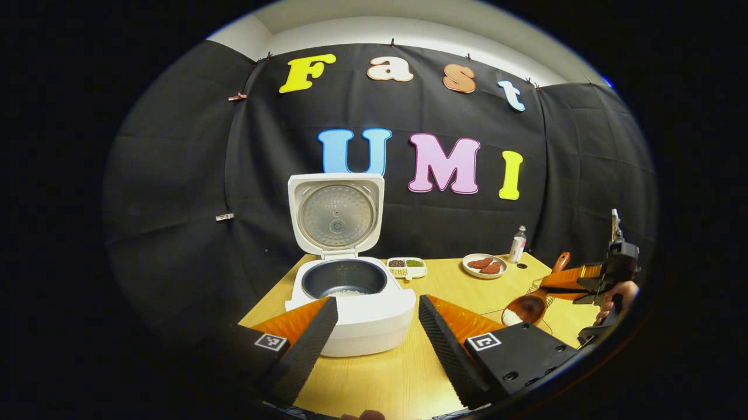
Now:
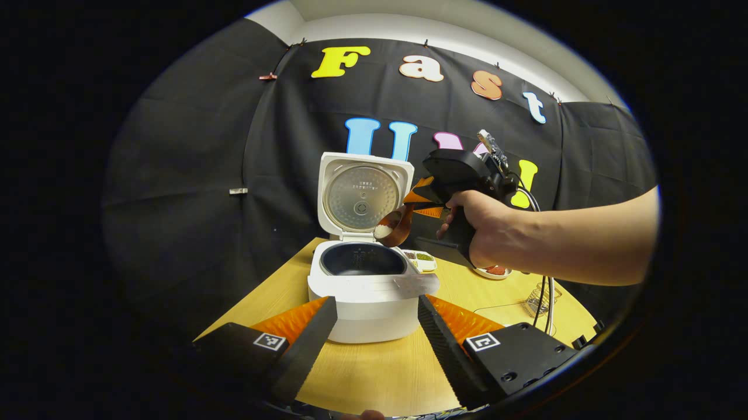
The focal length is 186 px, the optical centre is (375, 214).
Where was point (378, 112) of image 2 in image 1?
[350, 121]
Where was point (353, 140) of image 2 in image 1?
[328, 153]
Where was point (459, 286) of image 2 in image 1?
[452, 290]
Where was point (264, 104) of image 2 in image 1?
[237, 126]
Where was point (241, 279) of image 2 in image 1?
[242, 300]
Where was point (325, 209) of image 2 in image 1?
[301, 232]
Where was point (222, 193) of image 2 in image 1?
[210, 220]
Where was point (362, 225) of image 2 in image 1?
[340, 242]
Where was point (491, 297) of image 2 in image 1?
[486, 298]
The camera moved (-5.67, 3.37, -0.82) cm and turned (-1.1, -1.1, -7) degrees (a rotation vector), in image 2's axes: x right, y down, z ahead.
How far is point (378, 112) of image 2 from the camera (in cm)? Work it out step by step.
Match in image 1: (350, 121)
Lens distortion: too large to triangulate
Estimated depth ≈ 74.2 cm
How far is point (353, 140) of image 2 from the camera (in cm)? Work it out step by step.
Match in image 1: (328, 153)
Lens distortion: too large to triangulate
Estimated depth ≈ 77.6 cm
